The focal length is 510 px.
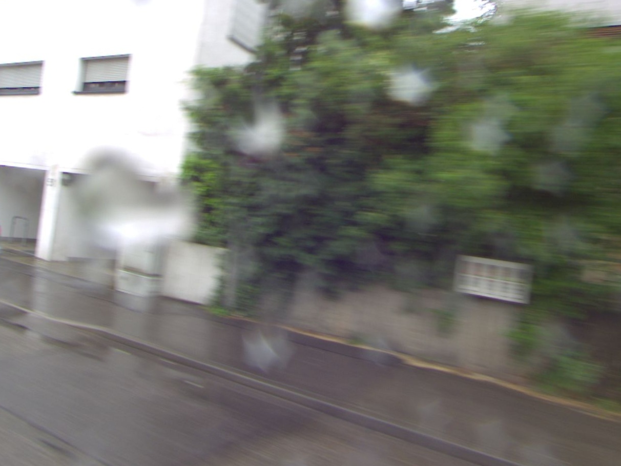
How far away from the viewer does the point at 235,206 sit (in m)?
8.01

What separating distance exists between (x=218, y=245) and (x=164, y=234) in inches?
41.3

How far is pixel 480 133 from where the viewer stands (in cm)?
490

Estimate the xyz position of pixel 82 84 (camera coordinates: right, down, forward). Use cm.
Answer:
(-563, -353, 1227)

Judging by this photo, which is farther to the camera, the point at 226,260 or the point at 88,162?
the point at 88,162

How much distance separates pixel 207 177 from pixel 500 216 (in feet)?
20.0

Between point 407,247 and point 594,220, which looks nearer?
point 594,220

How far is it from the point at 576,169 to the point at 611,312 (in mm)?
1766

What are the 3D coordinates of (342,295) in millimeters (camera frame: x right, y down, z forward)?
(451, 857, 7217)

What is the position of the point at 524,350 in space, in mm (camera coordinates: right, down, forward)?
(2531, 1338, 6109)

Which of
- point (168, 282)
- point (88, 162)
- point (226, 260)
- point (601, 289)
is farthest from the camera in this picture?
point (88, 162)

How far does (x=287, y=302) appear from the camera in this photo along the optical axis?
7.70m

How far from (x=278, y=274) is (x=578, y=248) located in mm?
4016

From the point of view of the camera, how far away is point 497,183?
5567mm

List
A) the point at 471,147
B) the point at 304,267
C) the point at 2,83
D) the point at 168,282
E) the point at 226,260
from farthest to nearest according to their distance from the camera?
the point at 2,83 > the point at 168,282 > the point at 226,260 > the point at 304,267 > the point at 471,147

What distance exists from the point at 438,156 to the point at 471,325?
2098 mm

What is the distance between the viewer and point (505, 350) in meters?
6.21

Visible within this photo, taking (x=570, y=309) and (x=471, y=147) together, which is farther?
(x=570, y=309)

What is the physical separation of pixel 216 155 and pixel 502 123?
4.16 meters

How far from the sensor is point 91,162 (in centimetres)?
1168

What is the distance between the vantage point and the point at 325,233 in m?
7.13

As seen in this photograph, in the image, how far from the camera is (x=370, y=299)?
279 inches

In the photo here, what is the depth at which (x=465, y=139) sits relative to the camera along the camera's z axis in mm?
5073
